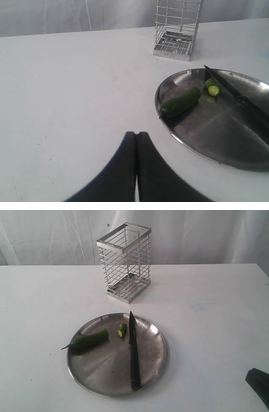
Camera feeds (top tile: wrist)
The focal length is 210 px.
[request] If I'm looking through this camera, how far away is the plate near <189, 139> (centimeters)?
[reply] 31.4
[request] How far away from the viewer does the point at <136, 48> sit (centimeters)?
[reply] 60.0
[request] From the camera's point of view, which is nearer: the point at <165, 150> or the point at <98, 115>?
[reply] point at <165, 150>
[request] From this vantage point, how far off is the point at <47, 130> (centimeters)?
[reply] 31.5
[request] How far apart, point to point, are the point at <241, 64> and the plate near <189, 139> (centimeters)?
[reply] 32.0
